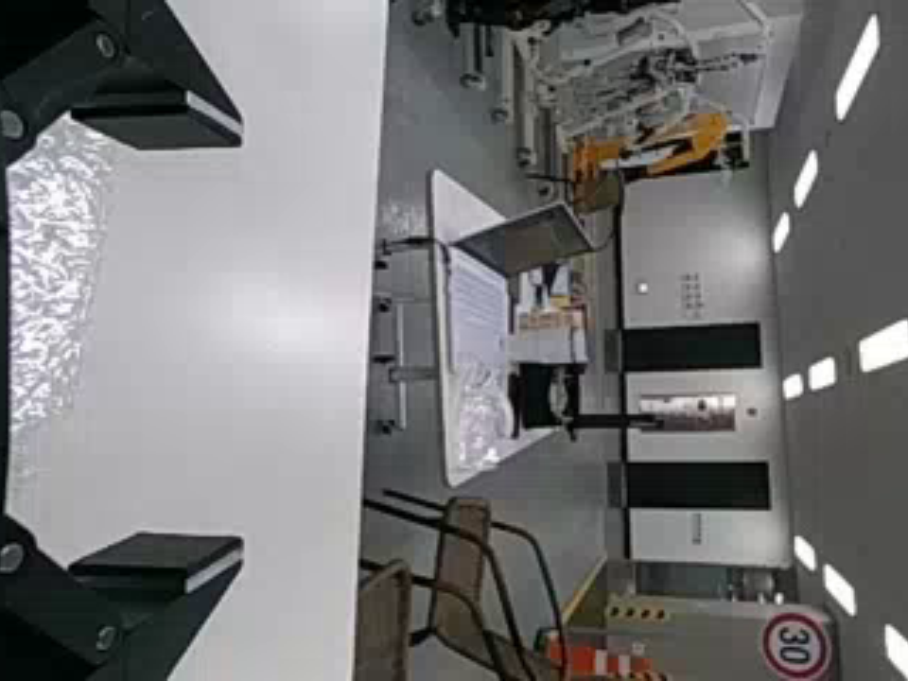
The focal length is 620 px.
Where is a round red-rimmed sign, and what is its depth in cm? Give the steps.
Location: (793, 634)
Endpoints: (761, 646), (829, 646)
Span in pixels = 829 - 761 = 68 px
True span: about 44.0 cm
Depth = focal length * true span / span in pixels = 620 * 44.0 / 68 = 401.2 cm
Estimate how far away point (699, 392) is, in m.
9.529
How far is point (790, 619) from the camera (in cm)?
416.0
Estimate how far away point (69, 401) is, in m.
0.332
